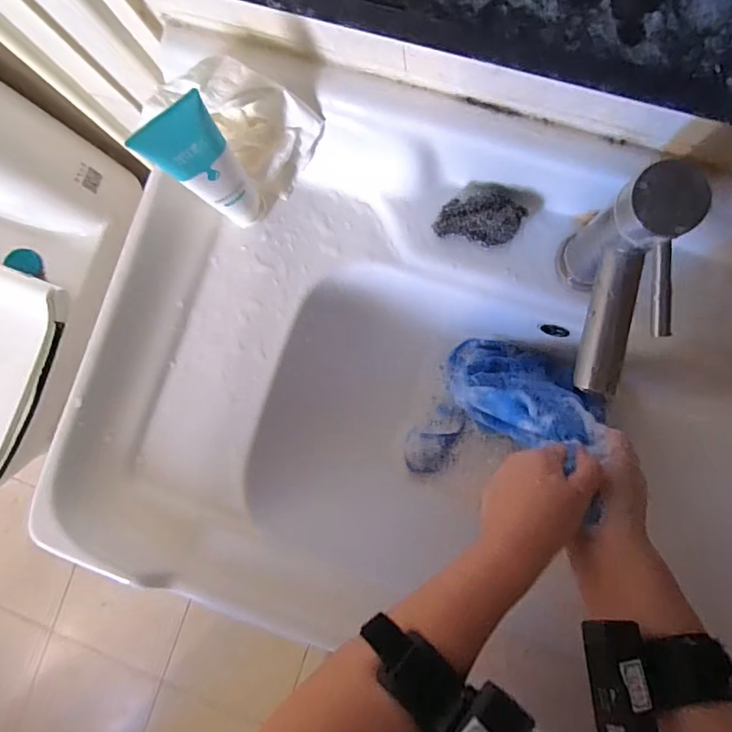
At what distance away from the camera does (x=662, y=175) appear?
0.920 ft

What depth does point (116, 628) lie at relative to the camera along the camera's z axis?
1.33 metres

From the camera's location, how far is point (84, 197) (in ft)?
2.66

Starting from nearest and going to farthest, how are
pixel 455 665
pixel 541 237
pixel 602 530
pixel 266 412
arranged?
pixel 455 665 < pixel 602 530 < pixel 541 237 < pixel 266 412

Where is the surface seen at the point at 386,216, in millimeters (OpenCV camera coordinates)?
(21, -144, 482)

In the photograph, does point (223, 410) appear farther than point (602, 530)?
Yes

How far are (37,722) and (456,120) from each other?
65.33 inches

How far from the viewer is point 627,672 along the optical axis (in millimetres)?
297

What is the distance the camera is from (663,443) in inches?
20.63

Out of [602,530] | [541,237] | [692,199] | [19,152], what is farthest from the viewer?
[19,152]

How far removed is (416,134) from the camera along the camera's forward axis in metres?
0.43

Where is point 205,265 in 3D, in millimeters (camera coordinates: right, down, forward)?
(-157, -100, 507)

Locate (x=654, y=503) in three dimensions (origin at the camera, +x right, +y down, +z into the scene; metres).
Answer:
(0.311, 0.147, 0.530)

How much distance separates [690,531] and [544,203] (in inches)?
14.26

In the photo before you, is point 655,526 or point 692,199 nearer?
point 692,199

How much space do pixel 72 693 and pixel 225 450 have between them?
1.28 metres

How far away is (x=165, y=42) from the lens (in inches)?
17.64

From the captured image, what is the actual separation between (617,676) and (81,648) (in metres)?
1.44

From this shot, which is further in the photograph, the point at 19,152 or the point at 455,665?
the point at 19,152

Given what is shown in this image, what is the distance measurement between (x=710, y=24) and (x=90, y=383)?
0.50 m

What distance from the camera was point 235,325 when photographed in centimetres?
50.1

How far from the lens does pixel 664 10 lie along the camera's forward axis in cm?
16.1

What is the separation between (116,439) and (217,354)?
0.401 feet
